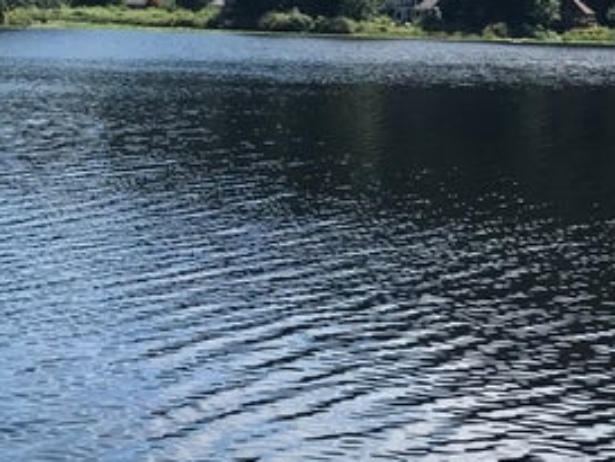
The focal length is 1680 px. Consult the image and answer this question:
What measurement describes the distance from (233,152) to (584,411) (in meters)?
44.2

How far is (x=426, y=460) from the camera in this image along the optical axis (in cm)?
2715

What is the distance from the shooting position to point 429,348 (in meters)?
35.4

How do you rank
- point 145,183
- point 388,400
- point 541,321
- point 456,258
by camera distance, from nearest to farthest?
point 388,400 → point 541,321 → point 456,258 → point 145,183

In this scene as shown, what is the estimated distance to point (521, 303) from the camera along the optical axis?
41.3 meters

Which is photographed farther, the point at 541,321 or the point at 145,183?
the point at 145,183

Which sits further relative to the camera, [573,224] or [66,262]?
[573,224]

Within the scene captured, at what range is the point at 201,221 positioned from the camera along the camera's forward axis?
51813mm

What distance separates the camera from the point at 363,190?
6209 centimetres

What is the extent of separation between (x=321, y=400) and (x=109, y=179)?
3251 centimetres

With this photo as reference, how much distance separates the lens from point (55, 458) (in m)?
25.8

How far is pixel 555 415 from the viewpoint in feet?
100

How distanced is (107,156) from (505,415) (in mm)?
41295

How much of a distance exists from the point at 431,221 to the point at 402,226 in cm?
168

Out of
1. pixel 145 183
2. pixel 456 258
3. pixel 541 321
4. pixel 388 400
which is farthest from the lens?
pixel 145 183

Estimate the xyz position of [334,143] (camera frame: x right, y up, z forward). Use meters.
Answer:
(1.27, 4.17, 79.91)

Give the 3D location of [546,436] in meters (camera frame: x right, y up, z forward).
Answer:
(4.06, -3.50, 29.10)

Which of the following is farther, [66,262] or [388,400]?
[66,262]

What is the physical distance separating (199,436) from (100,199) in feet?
95.3

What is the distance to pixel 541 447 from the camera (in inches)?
1116

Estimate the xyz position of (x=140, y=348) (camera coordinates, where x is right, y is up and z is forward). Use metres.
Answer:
(-3.37, -2.37, 33.77)

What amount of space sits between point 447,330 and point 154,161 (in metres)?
32.9

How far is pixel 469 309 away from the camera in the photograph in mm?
39944
